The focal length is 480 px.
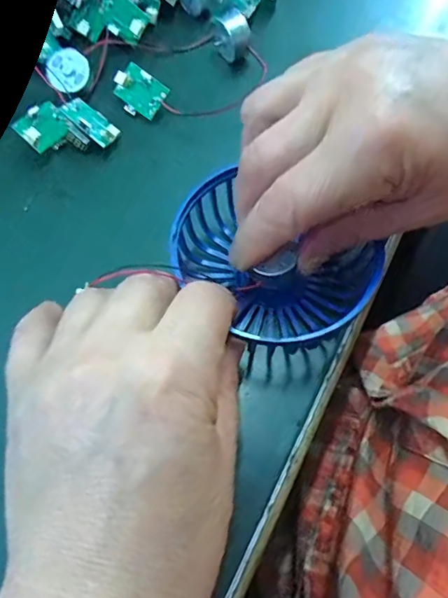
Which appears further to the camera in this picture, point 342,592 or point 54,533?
point 342,592

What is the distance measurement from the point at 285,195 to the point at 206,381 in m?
0.072

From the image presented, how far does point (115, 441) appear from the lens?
0.132 meters

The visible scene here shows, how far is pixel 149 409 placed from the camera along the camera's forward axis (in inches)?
5.21

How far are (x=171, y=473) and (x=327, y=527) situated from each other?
201 mm

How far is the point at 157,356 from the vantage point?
141 mm

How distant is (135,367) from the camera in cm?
13.7

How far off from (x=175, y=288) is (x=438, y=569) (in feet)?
0.533

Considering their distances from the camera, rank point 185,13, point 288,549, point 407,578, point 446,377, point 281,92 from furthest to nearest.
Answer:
point 288,549, point 185,13, point 446,377, point 407,578, point 281,92

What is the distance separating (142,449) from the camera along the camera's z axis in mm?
131

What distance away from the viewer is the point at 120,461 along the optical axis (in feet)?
0.429

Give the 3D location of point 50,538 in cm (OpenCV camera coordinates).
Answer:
(-4.9, 6.8, 13.6)

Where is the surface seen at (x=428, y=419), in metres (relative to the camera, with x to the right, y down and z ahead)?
(0.105, 0.062, 0.244)

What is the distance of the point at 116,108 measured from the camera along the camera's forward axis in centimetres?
27.8

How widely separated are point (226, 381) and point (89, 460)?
64 mm

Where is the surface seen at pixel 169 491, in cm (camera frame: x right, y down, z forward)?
(-1.5, 5.2, 13.0)

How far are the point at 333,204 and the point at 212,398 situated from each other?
0.079 metres

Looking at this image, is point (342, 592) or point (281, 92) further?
point (342, 592)

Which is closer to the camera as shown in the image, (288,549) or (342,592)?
(342,592)

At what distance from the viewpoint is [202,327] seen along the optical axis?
0.506 feet

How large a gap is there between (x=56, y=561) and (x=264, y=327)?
12.5 centimetres

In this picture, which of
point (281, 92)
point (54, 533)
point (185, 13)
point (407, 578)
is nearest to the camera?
point (54, 533)

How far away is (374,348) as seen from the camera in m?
0.352
